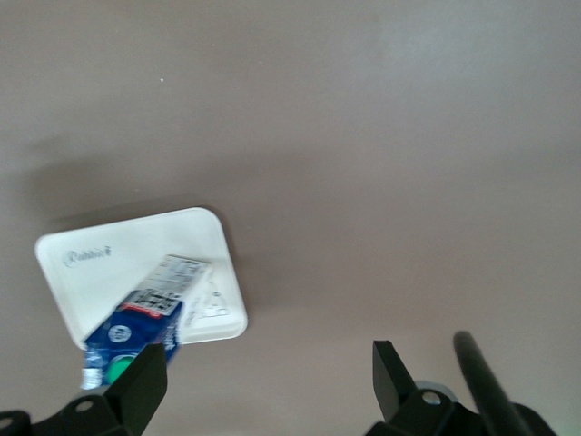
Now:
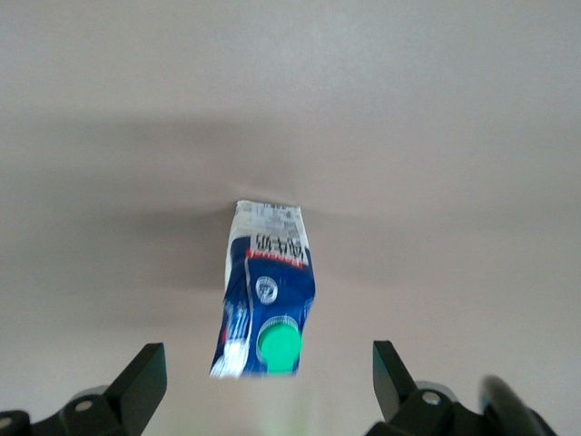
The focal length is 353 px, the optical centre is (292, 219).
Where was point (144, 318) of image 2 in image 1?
[421, 307]
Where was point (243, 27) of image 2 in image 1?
[491, 38]
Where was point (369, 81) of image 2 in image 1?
out of view
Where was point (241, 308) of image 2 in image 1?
moved
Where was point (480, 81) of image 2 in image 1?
out of view
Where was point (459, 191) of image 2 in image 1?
out of view
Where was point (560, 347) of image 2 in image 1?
out of view
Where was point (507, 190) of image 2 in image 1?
out of view
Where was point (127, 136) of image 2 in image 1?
[400, 154]
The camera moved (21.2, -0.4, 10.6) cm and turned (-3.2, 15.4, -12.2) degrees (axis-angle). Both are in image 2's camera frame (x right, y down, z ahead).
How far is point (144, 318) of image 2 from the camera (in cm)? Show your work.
In image 1: (421, 307)
Lens distortion: small
Corrected for the turn = (421, 307) rotated by (3.2, -15.4, 12.2) degrees = (303, 296)
Shift in x = 303 − 144 = 159 px
Pixels from centre = 303 − 292 = 11 px
Depth = (focal length × move right − pixels from centre × move ahead) ÷ shift = (353 × 21.2 − 11 × 10.6) ÷ 159 = (7483.6 − 116.6) ÷ 159 = 7367 ÷ 159 = 46.3 cm
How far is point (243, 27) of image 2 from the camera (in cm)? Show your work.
In image 1: (491, 38)
Lens distortion: small
Corrected for the turn = (491, 38) rotated by (3.2, -15.4, 12.2) degrees = (415, 68)
Shift in x = 415 − 243 = 172 px
Pixels from centre = 415 − 292 = 123 px
Depth = (focal length × move right − pixels from centre × move ahead) ÷ shift = (353 × 21.2 − 123 × 10.6) ÷ 172 = (7483.6 − 1303.8) ÷ 172 = 6179.8 ÷ 172 = 35.9 cm
